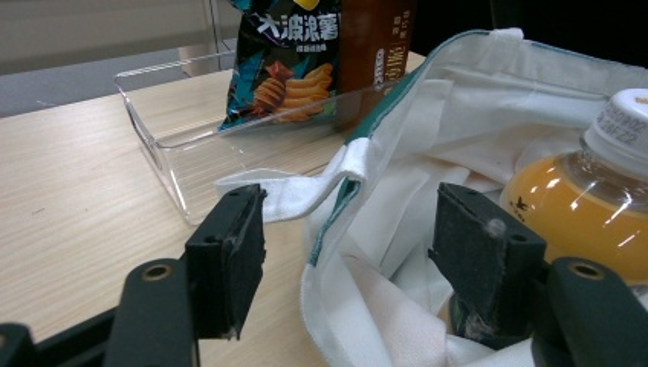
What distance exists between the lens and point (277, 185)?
0.172 metres

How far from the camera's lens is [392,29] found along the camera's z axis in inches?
11.83

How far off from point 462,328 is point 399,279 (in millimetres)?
62

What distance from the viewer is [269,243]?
26.6 centimetres

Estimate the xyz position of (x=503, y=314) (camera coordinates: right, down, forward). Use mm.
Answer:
(40, 29, 73)

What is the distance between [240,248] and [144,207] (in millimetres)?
251

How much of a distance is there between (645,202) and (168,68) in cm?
40.4

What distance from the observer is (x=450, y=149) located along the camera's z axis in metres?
0.298

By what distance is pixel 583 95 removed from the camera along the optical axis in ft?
0.865

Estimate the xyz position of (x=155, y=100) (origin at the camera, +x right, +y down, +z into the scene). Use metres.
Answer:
(-0.223, -0.110, 0.435)

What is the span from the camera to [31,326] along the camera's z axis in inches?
8.08

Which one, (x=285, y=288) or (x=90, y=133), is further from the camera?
(x=90, y=133)

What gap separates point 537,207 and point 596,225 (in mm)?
19

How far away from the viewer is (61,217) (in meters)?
0.273

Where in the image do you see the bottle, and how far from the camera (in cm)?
[581,207], 11.7 cm

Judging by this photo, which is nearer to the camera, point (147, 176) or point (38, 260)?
point (38, 260)

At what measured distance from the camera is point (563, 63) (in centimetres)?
25.5

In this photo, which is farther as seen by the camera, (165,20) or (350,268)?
(165,20)
